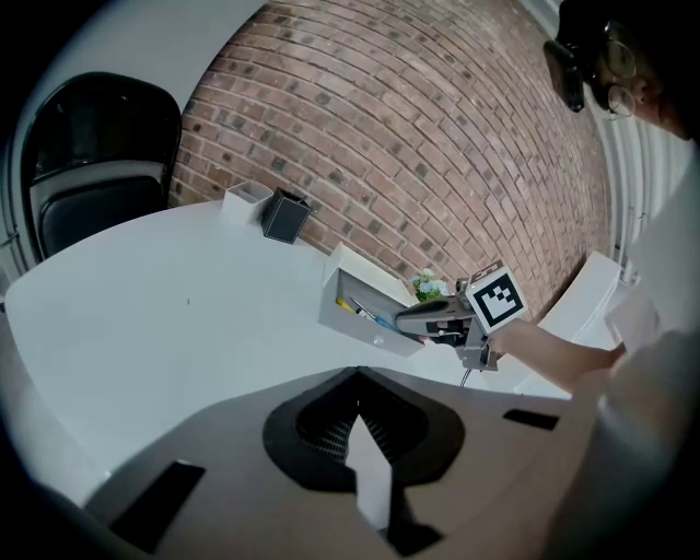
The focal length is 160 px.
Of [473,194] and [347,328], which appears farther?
[473,194]

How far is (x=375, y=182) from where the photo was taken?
1.494 ft

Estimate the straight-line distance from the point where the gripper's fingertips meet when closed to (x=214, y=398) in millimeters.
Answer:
152

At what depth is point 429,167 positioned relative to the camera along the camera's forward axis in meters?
0.431

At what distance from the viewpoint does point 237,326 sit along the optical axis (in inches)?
7.32

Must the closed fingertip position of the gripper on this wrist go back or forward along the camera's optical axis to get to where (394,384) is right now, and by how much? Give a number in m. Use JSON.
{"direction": "back", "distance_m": 0.030}

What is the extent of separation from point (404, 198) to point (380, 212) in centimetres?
9.1

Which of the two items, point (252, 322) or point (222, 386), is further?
point (252, 322)

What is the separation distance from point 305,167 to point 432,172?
394mm

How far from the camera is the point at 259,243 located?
1.178 feet

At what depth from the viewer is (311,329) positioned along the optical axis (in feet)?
0.866

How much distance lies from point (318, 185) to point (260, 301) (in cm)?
39.2

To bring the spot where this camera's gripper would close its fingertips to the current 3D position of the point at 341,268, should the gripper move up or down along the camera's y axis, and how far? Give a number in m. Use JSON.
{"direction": "up", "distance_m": 0.084}

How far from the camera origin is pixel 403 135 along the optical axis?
1.254 feet

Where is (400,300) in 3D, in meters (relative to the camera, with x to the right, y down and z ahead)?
(0.129, 0.047, 0.429)

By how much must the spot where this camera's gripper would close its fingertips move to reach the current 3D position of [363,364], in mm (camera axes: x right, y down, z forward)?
(11, 91, 161)

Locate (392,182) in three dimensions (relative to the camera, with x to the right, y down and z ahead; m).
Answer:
(0.122, -0.310, 0.455)

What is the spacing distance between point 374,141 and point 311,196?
0.253 m

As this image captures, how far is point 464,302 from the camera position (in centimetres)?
20.4

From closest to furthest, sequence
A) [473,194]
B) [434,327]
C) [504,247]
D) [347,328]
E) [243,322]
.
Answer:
1. [243,322]
2. [434,327]
3. [347,328]
4. [473,194]
5. [504,247]

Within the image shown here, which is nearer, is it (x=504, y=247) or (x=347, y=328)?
(x=347, y=328)

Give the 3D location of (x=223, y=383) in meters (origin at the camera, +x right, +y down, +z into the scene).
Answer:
(-0.132, 0.103, 0.128)

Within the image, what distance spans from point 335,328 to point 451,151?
622 mm

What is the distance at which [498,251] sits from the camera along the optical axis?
57.3cm

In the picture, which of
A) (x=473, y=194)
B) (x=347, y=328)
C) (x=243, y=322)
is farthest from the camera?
(x=473, y=194)

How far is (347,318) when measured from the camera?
27.9 cm
